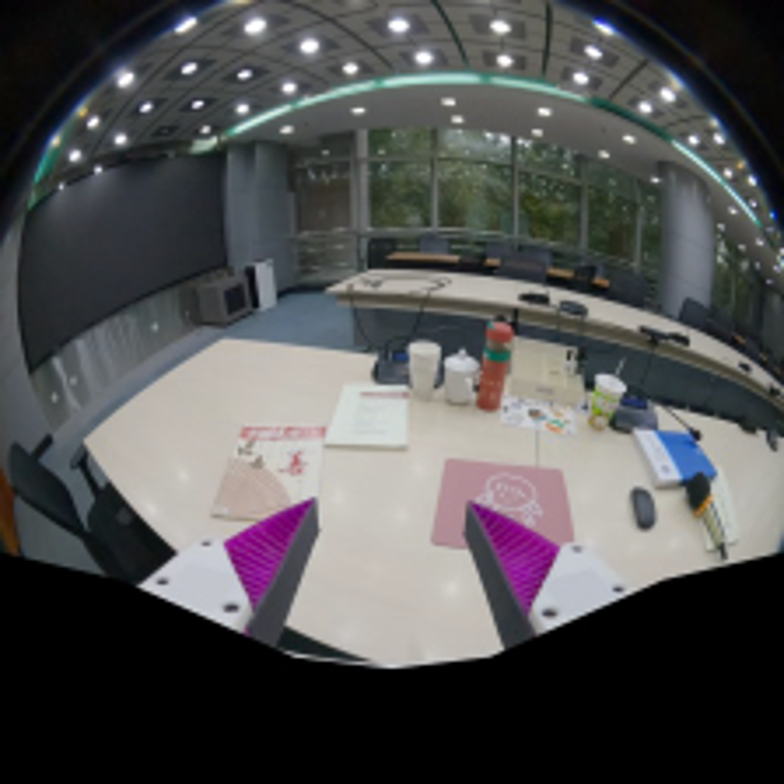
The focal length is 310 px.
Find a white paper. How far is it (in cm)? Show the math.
Position in the image: (369, 421)
Opposite edges: (334, 414), (407, 414)
Span in the image = 407 − 334 = 73 px
Physical span ≈ 18.0 cm
Depth = focal length × physical span / span in the image = 310 × 18.0 / 73 = 76.4 cm
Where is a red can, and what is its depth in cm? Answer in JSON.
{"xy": [495, 379], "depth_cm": 72.5}
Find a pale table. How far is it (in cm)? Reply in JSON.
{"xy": [211, 414], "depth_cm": 76.6}
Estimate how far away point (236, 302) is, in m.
3.802
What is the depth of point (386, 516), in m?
0.505
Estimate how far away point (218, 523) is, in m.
0.466
